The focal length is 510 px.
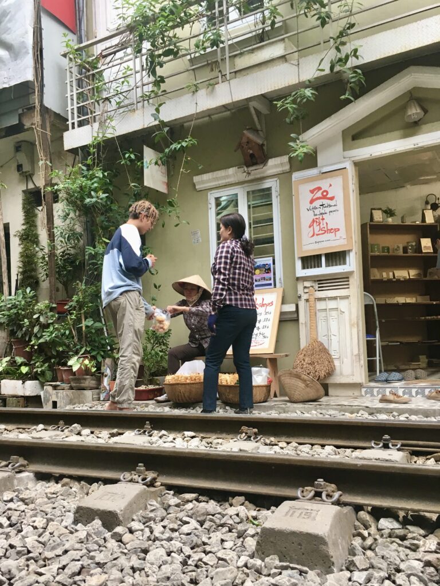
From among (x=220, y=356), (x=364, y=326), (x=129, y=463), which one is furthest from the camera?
(x=364, y=326)

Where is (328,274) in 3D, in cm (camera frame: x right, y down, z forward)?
(144, -24, 674)

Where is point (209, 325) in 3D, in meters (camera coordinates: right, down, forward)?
(-0.10, 0.31, 4.94)

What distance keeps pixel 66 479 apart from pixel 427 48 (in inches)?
241

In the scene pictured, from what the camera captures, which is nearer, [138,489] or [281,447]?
[138,489]

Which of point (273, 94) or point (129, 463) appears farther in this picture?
point (273, 94)

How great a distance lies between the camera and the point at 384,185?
392 inches

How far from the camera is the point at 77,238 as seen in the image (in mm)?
8812

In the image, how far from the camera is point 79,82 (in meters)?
9.35

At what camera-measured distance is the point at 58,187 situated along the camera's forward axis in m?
8.08

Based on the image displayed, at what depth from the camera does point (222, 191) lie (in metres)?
7.85

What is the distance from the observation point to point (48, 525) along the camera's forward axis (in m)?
2.37

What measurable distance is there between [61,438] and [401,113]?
545 cm

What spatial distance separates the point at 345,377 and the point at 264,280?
6.11ft

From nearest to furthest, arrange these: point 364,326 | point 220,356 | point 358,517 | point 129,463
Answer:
point 358,517
point 129,463
point 220,356
point 364,326

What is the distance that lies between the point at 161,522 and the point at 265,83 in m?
5.96

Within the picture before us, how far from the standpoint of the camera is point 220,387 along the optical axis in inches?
221

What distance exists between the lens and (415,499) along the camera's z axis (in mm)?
2256

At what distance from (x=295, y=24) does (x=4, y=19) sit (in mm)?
5166

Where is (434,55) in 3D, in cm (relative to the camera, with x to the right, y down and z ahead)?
(266, -296, 632)

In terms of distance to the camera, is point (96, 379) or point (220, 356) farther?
point (96, 379)

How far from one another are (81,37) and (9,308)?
5263 millimetres

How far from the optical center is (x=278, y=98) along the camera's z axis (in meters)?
7.31
